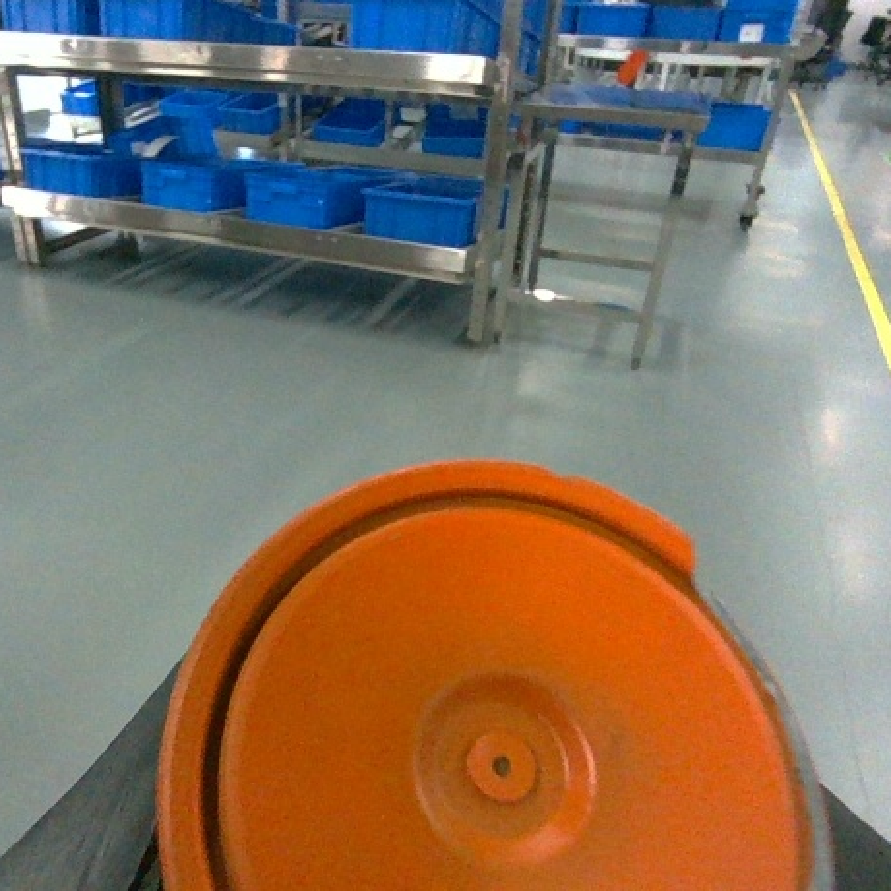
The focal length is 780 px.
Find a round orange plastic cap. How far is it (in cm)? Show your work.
Location: (494, 706)
Opposite edges: (179, 675), (769, 675)
Apparent size = 769 − 179 = 590 px
True size ≈ 5.4 cm
Depth = focal length × true size / apparent size = 780 × 5.4 / 590 = 7.1 cm
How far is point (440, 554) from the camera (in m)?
0.071
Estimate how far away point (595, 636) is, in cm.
7.1
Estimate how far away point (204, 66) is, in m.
2.447
